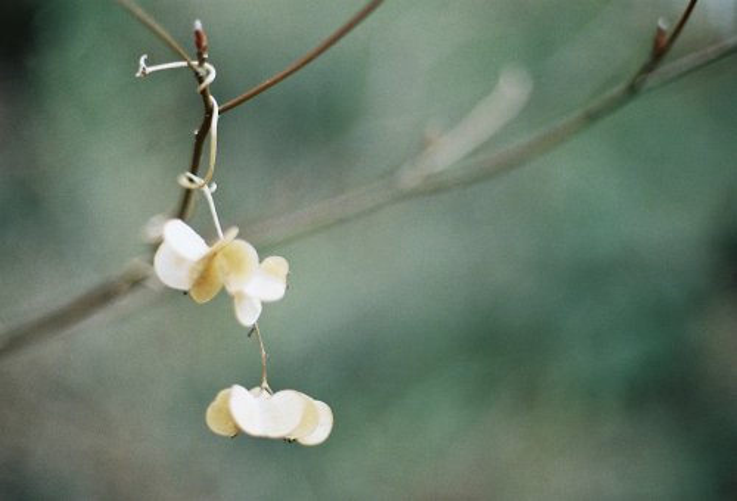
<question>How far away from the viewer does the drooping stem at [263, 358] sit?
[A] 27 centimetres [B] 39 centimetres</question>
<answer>A</answer>
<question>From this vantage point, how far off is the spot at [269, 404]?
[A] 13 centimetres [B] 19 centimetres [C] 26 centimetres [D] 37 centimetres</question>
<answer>C</answer>
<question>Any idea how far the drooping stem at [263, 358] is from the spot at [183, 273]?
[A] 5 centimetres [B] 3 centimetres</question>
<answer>B</answer>
